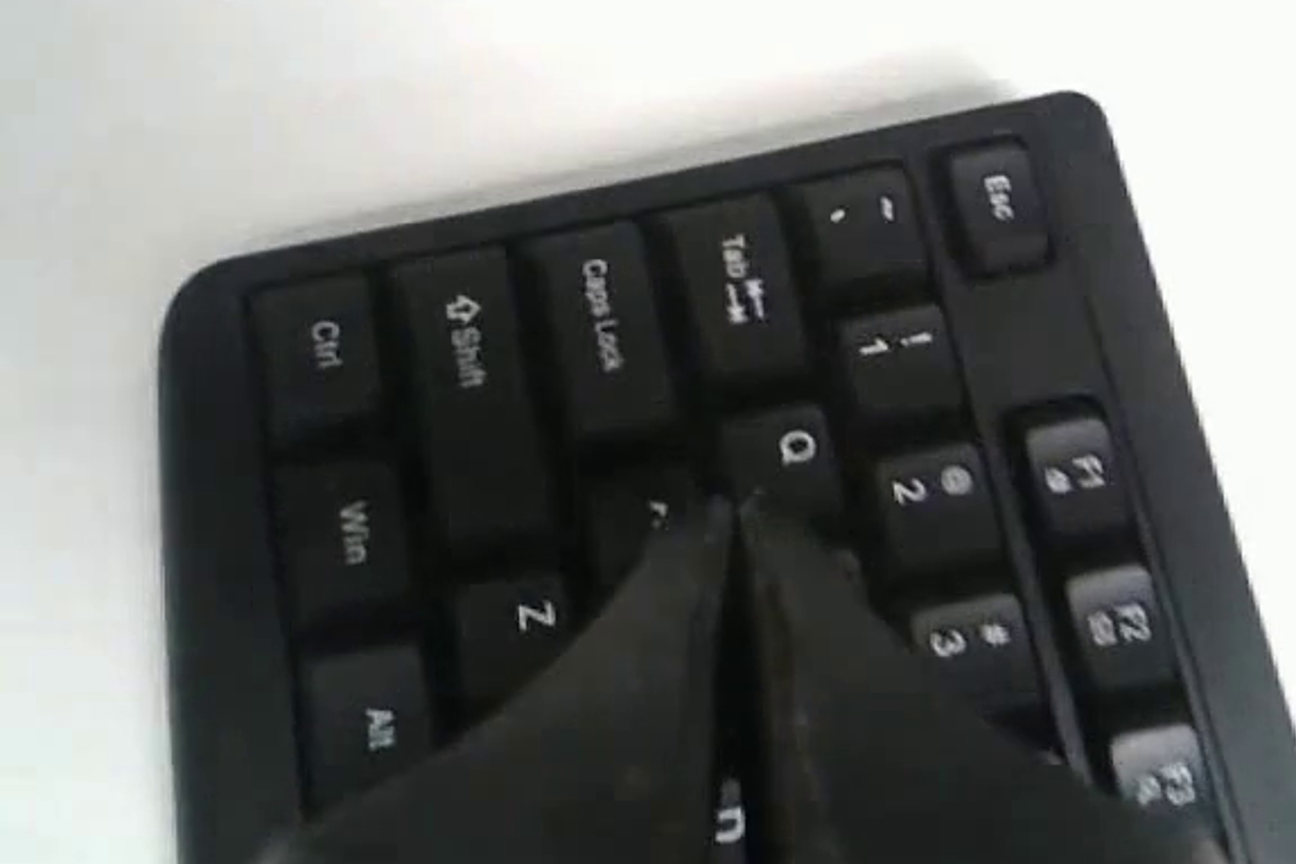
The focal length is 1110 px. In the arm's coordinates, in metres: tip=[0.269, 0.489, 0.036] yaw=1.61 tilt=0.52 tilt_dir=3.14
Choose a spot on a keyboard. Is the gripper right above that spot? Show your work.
Keyboard: pixel (592, 344)
Spot straight below the gripper: (716, 597)
Gap right in the image ≈ -0.019 m
Gap up in the image ≈ 0.036 m
Image right, in the arm's axes = (cos(yaw), sin(yaw)) = (cos(1.61), sin(1.61)) = (-0.039, 0.999)
Image up, in the arm's axes = (-sin(yaw), cos(yaw)) = (-0.999, -0.039)
Move = gap right * image right + gap up * image up = -0.019 * (-0.039, 0.999) + 0.036 * (-0.999, -0.039) = (-0.035, -0.020) m
Target = tip + move = (0.269, 0.489) + (-0.035, -0.020) = (0.234, 0.469) m
Length of the move = sqrt((-0.035)^2 + (-0.020)^2) = 0.040 m
Lined up (within 0.02 m)? 0.040 >= 0.02, so no
